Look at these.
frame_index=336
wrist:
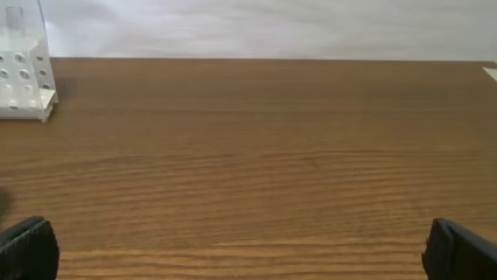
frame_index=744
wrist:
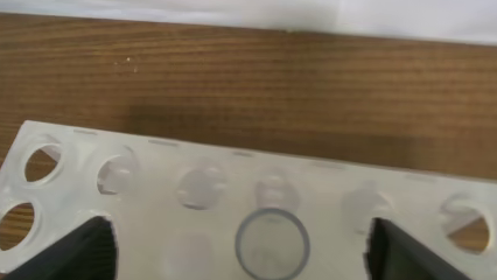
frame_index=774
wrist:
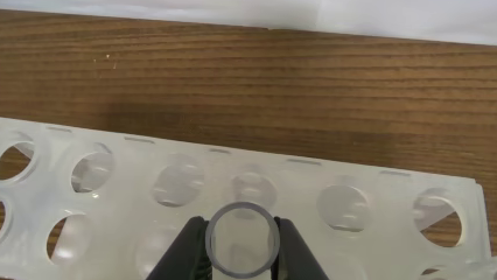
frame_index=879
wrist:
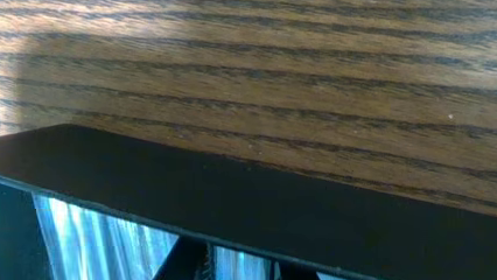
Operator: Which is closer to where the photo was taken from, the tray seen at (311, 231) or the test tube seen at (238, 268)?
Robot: tray
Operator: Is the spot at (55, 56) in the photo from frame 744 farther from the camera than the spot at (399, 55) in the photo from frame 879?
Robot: yes
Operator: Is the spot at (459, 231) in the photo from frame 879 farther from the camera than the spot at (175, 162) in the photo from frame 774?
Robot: no
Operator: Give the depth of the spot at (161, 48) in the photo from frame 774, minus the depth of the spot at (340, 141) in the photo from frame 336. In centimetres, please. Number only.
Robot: -18.1
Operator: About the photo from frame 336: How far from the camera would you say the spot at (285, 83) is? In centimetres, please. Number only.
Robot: 57.1
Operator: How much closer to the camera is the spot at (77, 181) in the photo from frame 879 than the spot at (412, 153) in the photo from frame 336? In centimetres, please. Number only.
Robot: 36.7
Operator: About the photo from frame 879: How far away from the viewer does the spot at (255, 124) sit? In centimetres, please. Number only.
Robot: 10.3
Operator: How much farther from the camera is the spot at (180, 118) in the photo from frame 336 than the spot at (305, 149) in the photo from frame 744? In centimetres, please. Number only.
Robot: 23.4
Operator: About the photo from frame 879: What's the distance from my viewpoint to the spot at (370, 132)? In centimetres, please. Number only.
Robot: 9.7
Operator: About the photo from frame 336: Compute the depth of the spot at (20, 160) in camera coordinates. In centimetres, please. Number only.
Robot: 38.6
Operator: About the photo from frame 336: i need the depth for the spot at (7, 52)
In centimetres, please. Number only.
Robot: 39.8
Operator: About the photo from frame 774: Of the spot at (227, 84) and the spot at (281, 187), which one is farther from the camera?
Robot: spot at (227, 84)
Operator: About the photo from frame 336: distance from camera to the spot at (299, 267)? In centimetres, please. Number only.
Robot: 30.5
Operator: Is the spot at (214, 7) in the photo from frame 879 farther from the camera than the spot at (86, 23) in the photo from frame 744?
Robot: no
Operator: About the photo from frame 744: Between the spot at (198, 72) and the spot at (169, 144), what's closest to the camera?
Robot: spot at (169, 144)
